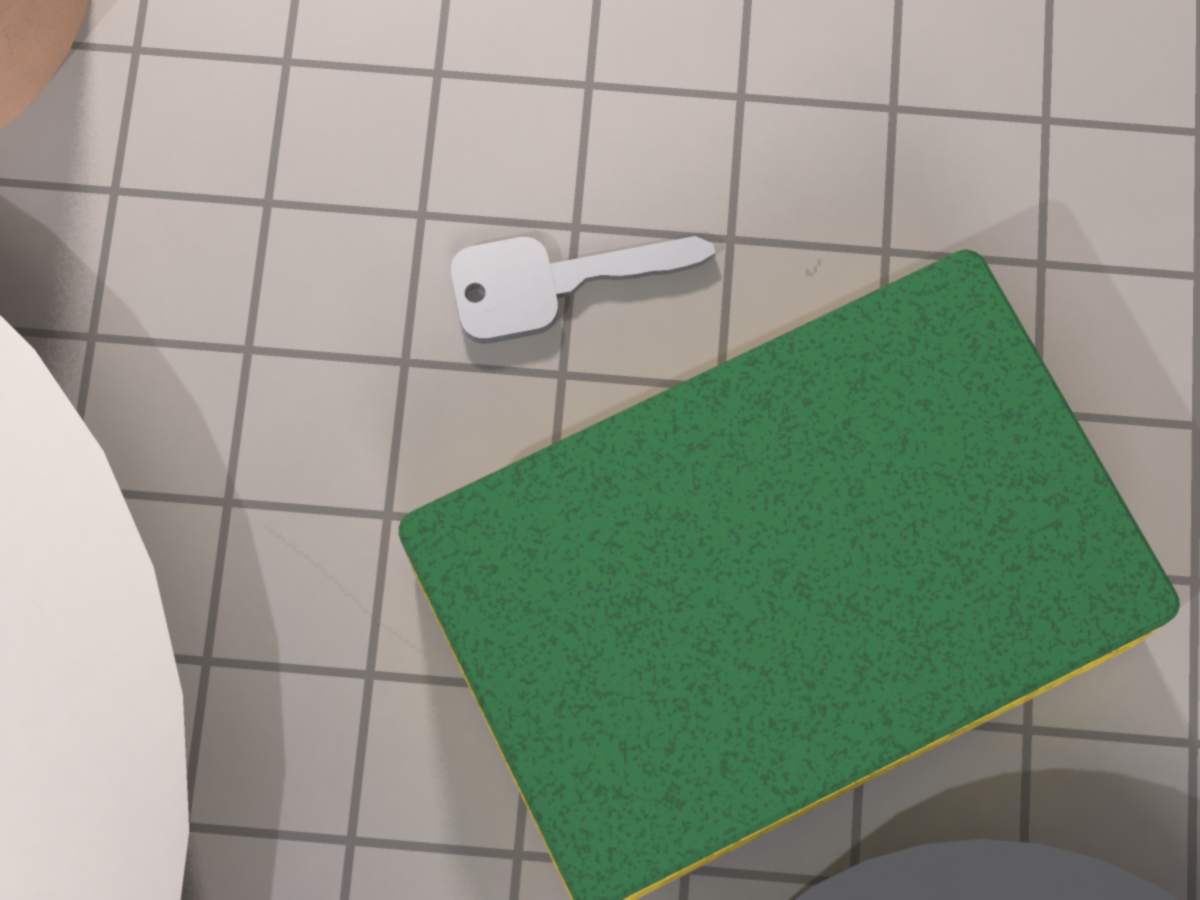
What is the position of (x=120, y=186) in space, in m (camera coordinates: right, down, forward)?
(-0.092, -0.051, 0.404)

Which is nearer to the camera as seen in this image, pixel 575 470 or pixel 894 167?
pixel 575 470

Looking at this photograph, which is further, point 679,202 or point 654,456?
point 679,202

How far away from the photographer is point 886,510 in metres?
0.36

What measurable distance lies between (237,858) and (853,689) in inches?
4.44

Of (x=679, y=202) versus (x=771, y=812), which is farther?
(x=679, y=202)

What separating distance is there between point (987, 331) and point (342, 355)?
0.12 m

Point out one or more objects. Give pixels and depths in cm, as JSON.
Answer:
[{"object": "sponge", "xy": [783, 578], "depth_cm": 35.5}]

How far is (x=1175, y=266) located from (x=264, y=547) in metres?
0.18

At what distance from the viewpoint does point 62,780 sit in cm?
36.0

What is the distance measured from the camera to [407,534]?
357 millimetres

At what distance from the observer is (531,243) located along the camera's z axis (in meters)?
0.40

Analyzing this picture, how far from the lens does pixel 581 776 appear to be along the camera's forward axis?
13.62 inches

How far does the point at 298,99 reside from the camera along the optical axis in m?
0.41

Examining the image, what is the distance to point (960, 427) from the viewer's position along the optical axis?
1.187 feet

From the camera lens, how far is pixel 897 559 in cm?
35.6

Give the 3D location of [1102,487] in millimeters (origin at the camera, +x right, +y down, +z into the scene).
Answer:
(86, 6, 359)

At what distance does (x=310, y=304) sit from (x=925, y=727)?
5.52 inches
